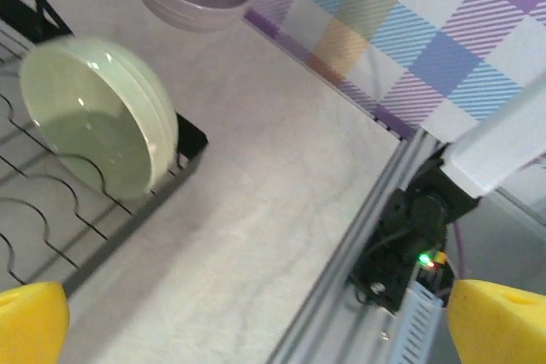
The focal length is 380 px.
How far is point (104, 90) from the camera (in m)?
0.389
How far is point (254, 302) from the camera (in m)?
0.392
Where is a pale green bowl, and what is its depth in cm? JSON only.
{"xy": [96, 124], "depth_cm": 41.3}
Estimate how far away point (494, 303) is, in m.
0.076
